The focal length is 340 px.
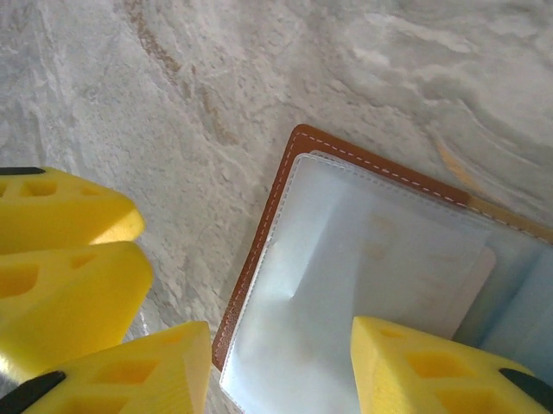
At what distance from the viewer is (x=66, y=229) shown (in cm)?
10.7

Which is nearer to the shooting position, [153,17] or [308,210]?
[308,210]

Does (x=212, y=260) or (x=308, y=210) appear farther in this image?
(x=212, y=260)

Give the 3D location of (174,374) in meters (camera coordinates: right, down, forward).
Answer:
(-0.020, 0.033, 0.065)

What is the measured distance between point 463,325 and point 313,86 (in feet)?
0.27

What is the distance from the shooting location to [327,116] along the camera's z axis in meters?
0.11

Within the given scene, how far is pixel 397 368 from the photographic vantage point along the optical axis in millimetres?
64

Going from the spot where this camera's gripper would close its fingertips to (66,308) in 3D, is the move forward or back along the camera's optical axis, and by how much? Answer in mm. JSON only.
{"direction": "back", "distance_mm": 18}

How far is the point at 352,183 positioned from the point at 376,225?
14 mm

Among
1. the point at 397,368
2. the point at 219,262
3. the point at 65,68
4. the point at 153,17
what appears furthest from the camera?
the point at 65,68

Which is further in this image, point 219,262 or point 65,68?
point 65,68

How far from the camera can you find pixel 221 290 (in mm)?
148

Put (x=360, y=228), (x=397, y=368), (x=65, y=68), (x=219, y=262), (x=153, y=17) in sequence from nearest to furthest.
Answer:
(x=397, y=368)
(x=360, y=228)
(x=219, y=262)
(x=153, y=17)
(x=65, y=68)

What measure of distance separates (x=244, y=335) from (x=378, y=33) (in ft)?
0.34

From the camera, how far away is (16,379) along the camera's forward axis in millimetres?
68

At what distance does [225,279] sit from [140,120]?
103 millimetres

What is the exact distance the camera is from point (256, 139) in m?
0.13

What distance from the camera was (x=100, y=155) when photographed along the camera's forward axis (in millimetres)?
219

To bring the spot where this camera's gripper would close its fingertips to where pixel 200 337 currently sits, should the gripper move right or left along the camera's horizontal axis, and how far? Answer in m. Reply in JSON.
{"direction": "left", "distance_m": 0.020}

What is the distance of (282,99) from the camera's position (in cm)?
12.2

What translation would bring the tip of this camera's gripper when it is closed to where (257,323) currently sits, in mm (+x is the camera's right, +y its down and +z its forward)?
(-8, 3, 17)

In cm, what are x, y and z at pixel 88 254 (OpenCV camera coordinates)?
(-4.8, 1.2, 8.5)

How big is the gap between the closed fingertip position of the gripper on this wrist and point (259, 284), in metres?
0.02

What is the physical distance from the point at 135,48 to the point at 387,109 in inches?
6.05

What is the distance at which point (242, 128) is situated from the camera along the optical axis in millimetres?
135

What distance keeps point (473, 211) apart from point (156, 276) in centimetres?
15.5

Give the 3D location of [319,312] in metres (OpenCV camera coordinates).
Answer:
(0.012, 0.030, 0.097)
